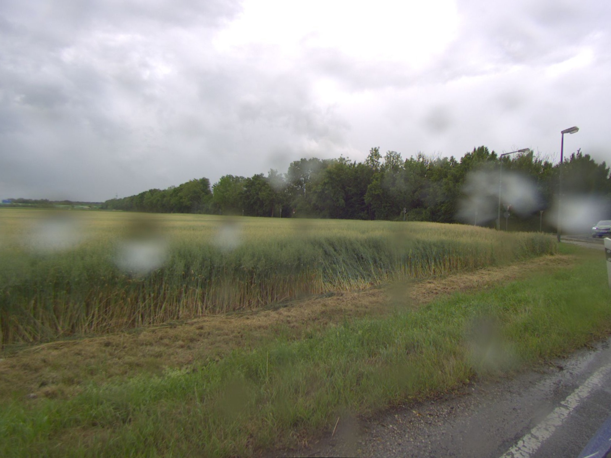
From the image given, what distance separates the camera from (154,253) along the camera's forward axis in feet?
22.8

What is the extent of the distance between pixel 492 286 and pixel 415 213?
56461mm

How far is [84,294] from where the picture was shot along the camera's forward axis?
5.47 m

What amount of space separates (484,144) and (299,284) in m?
56.6

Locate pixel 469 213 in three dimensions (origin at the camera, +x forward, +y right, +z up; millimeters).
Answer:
(55620, 24466, 2283)

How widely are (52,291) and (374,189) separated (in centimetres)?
6386

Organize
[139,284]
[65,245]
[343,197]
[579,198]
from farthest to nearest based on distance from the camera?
[343,197] > [579,198] > [65,245] > [139,284]

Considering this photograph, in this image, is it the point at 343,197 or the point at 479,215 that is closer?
the point at 479,215

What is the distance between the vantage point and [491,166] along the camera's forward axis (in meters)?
53.0

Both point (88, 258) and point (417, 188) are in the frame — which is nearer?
point (88, 258)

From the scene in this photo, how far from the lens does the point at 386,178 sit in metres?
67.8

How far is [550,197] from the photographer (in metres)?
47.8

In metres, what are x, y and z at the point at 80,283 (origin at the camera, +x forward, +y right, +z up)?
(5.44, -3.13, -0.73)

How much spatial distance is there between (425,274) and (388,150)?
6732 centimetres

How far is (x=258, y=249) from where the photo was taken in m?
7.46

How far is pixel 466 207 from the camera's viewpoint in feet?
189

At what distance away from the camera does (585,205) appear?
149ft

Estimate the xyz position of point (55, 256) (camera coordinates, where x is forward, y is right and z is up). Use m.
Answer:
(5.94, -3.81, -0.40)

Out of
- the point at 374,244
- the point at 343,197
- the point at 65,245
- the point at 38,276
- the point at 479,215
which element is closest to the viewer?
the point at 38,276

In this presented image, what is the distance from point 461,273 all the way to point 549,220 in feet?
162

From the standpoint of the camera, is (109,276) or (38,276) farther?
(109,276)

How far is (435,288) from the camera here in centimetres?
859

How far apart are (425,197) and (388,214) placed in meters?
7.83
